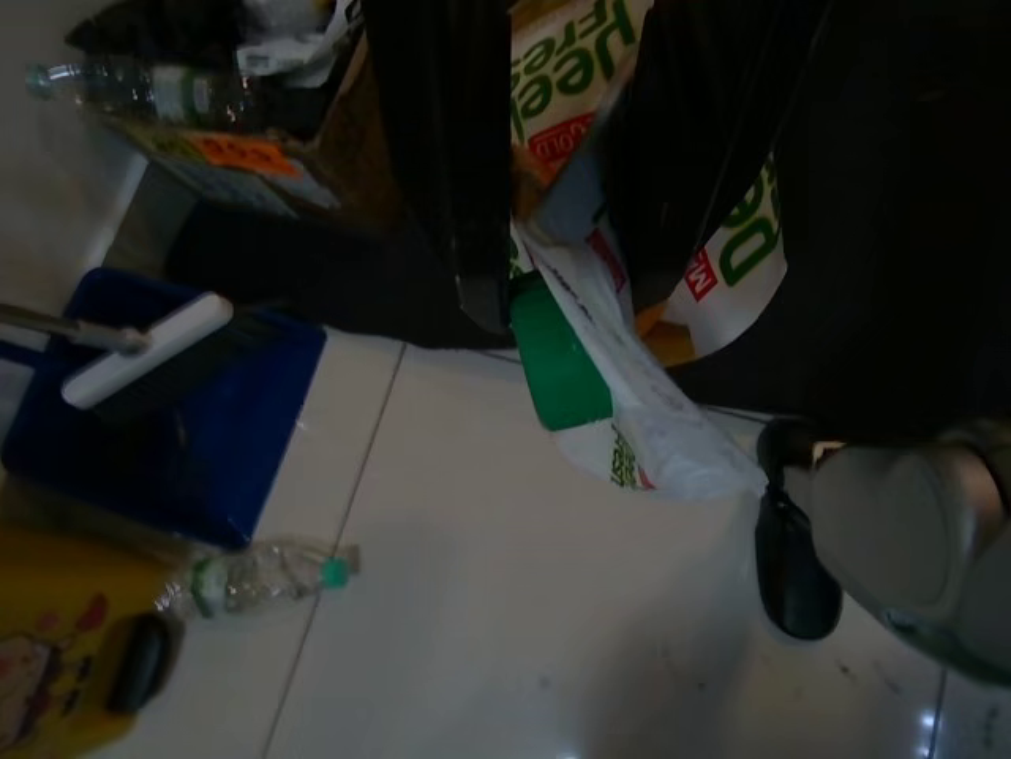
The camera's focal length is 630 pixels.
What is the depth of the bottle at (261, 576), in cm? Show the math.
Actual size ≈ 21.4 cm
Edges: (156, 601), (358, 554)
Size in the image = √((358 - 156)² + (601 - 554)²) = 207 px
Depth = focal length · actual size / size in the image = 630 · 21.4 / 207 = 65.1 cm
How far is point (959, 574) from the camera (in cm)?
24.2
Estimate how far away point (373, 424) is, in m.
0.688
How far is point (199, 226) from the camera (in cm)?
79.6
